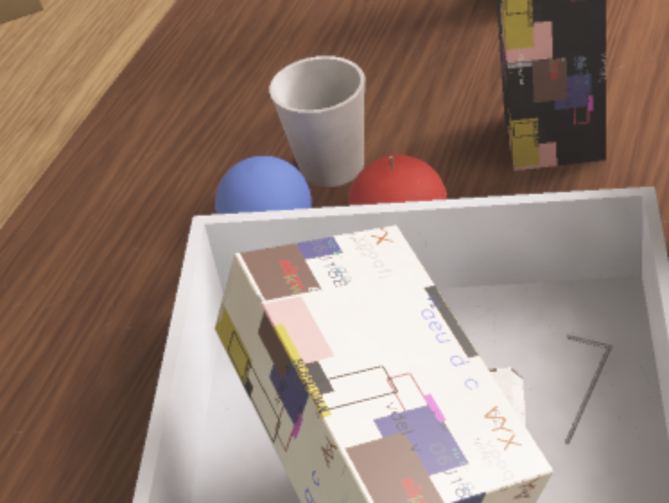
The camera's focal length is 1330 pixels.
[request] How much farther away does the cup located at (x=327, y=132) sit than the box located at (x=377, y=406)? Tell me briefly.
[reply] 30.2 cm.
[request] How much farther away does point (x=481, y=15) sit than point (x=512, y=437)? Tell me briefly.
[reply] 48.4 cm.
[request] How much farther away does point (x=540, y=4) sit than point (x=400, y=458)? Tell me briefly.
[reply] 25.0 cm.
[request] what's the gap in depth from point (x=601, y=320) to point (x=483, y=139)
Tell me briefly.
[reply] Roughly 16.0 cm.
